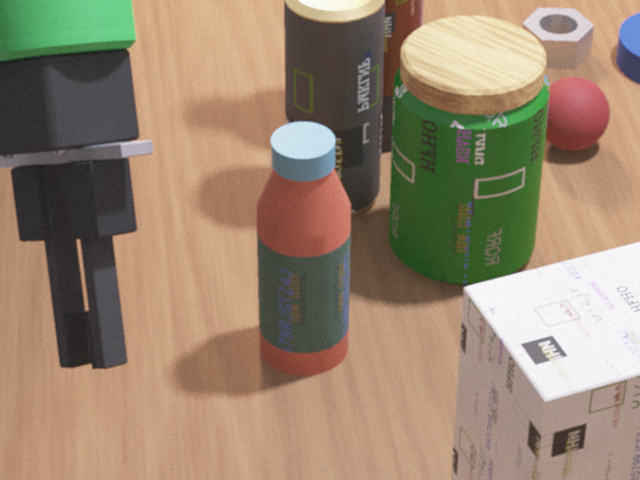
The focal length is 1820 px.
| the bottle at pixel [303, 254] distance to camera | 34.1 inches |
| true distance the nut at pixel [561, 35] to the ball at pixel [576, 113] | 4.2 inches |
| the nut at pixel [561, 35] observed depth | 44.5 inches |
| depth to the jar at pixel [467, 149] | 35.8 inches |
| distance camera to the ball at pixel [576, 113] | 41.0 inches |
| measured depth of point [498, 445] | 28.8 inches |
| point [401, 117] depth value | 36.5 inches |
